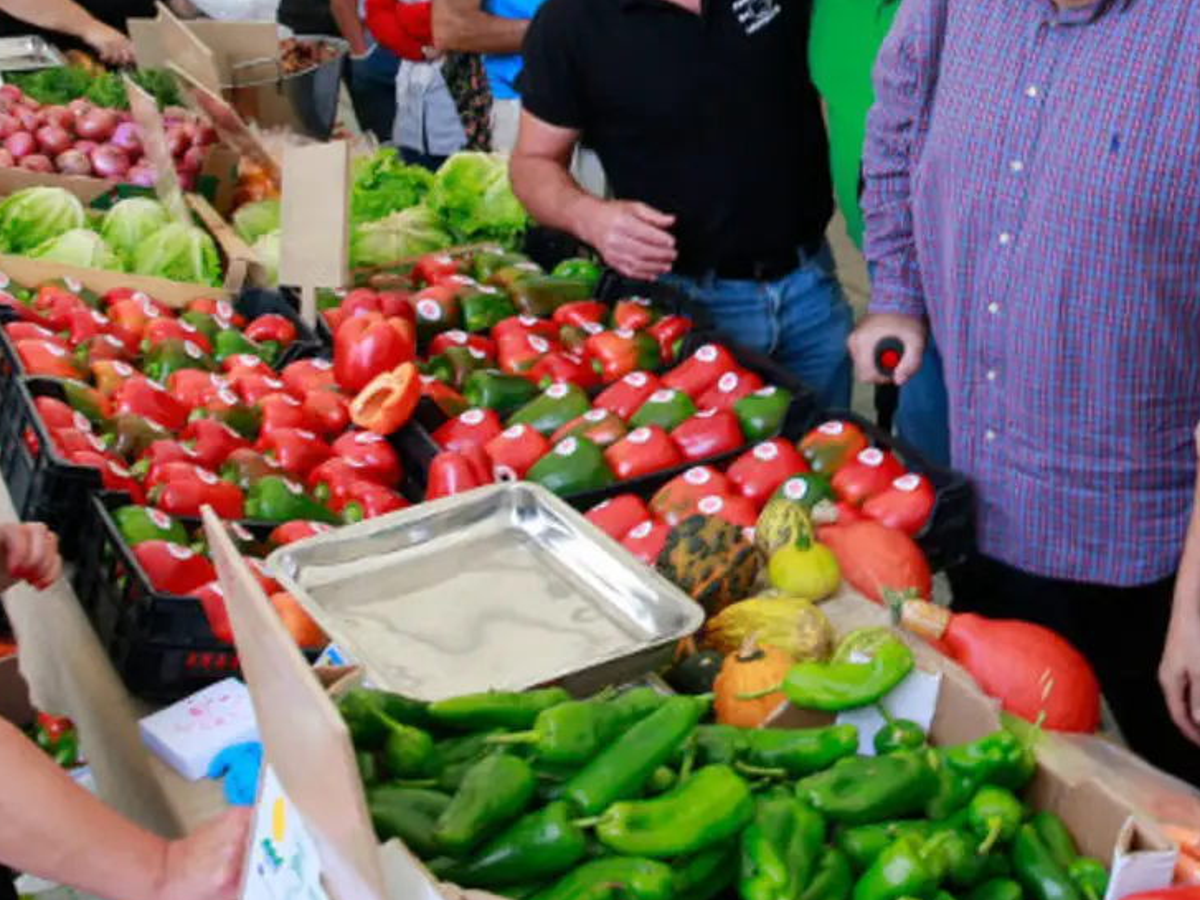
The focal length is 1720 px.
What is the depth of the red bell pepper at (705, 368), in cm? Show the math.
Edges: (670, 388), (727, 347)
Real size ≈ 12.6 cm
Apparent size = √((727 − 670)² + (388 − 347)²) = 70 px
Depth = focal length × real size ÷ apparent size = 1720 × 12.6 ÷ 70 = 309.6 cm
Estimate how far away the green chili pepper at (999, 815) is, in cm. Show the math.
Edges: (986, 786), (1005, 842)
Real size ≈ 6.0 cm
Apparent size = √((1005 − 986)² + (842 − 786)²) = 59 px
Depth = focal length × real size ÷ apparent size = 1720 × 6.0 ÷ 59 = 174.9 cm
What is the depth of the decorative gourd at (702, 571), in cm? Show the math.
Edges: (674, 525), (751, 595)
Real size ≈ 14.4 cm
Apparent size = √((751 − 674)² + (595 − 525)²) = 104 px
Depth = focal length × real size ÷ apparent size = 1720 × 14.4 ÷ 104 = 238.2 cm
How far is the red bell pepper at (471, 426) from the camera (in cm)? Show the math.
Edges: (441, 447), (498, 415)
Real size ≈ 11.4 cm
Apparent size = √((498 − 441)² + (447 − 415)²) = 65 px
Depth = focal length × real size ÷ apparent size = 1720 × 11.4 ÷ 65 = 301.7 cm
